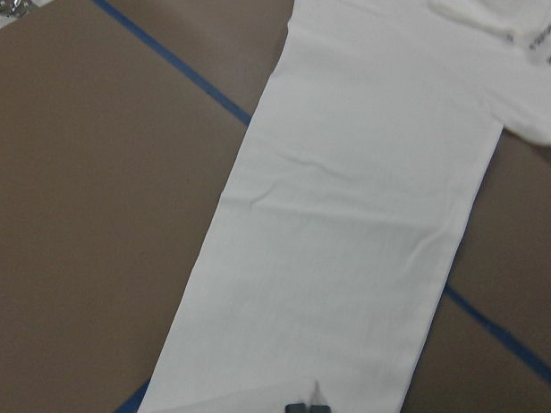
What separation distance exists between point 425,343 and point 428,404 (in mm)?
38

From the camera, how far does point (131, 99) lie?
1.295 feet

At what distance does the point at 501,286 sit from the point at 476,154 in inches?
4.60

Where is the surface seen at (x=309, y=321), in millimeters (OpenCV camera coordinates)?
(23, 80, 291)

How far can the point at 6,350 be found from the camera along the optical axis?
0.935 feet

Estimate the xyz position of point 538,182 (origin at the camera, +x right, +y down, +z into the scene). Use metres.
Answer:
(0.218, -0.020, 0.341)

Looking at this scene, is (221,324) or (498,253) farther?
(498,253)

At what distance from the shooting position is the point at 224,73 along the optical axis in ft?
1.340

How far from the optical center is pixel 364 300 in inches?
11.69

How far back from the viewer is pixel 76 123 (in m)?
0.382

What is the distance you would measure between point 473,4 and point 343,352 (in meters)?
0.395

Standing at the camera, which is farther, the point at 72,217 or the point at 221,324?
the point at 72,217

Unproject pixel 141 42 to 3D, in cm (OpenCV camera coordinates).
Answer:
(-13.9, -17.1, 43.3)

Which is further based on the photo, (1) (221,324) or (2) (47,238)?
(2) (47,238)

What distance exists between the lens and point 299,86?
0.398 m

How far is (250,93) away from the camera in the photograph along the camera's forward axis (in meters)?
0.396

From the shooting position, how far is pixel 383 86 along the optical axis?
1.298 feet

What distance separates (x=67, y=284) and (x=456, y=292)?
11.17 inches

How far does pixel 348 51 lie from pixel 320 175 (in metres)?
0.153

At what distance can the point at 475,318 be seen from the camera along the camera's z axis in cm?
29.0

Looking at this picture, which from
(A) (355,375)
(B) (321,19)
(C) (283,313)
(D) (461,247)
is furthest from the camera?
(B) (321,19)

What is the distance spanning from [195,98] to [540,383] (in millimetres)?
353

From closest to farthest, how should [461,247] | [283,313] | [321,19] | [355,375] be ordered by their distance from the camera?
1. [355,375]
2. [283,313]
3. [461,247]
4. [321,19]
